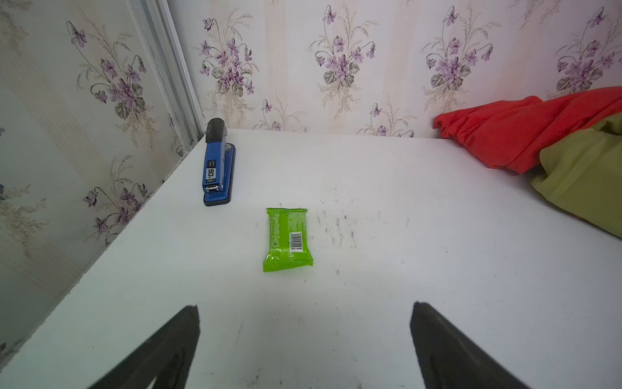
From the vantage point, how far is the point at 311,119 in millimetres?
483

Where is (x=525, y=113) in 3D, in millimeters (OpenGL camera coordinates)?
(346, 115, -344)

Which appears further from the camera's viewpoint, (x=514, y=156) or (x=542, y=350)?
(x=514, y=156)

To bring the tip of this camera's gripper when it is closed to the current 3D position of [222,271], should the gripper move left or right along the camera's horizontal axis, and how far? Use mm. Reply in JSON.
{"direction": "left", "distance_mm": 92}

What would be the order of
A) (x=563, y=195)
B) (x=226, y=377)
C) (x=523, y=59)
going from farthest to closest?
(x=523, y=59), (x=563, y=195), (x=226, y=377)

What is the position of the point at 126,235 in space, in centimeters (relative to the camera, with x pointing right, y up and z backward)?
(-22.9, -5.2, -27.6)

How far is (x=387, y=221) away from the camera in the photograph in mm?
291

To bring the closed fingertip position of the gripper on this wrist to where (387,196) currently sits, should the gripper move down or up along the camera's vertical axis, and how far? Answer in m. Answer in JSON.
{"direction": "up", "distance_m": 0.043}

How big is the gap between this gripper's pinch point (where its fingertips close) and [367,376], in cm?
12.9

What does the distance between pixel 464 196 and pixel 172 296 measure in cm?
39.5

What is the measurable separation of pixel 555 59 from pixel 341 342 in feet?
1.922

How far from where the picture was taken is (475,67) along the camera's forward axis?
0.414 m

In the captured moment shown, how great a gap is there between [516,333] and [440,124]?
369 millimetres

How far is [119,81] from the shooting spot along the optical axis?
0.337 meters

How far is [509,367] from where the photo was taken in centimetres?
17.8

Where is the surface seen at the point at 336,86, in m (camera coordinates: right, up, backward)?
(0.060, 0.202, -0.449)

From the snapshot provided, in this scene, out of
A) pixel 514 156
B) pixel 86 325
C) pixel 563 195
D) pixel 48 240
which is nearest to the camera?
pixel 86 325

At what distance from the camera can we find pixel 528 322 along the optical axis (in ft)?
0.663

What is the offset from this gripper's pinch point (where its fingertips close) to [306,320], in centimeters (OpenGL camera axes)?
(0.0, -6.2, -11.1)

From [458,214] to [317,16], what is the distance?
390 millimetres

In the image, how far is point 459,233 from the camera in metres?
0.276

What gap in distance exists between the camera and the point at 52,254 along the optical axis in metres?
0.263

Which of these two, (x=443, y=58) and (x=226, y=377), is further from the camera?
(x=443, y=58)

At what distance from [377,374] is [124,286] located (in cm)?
25.8

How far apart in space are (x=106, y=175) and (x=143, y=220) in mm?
104

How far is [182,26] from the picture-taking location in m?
0.424

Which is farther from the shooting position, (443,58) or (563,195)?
(443,58)
